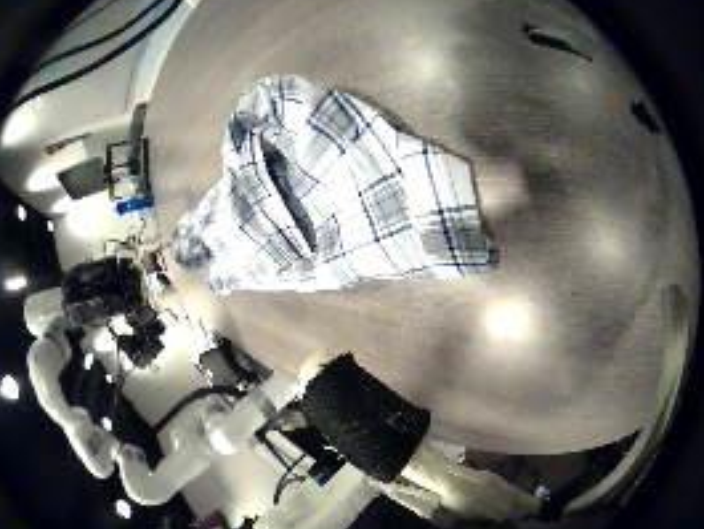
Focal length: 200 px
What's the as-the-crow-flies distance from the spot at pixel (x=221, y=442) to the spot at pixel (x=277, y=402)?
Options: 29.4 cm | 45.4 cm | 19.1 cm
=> 19.1 cm
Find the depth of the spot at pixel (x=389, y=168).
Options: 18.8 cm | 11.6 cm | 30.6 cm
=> 11.6 cm
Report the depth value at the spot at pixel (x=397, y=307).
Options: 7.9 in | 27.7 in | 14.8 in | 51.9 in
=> 7.9 in
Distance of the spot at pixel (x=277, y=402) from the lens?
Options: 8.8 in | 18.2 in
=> 18.2 in
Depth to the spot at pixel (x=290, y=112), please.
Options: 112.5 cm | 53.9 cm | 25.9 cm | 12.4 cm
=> 12.4 cm
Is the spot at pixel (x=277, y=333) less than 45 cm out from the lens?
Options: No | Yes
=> Yes
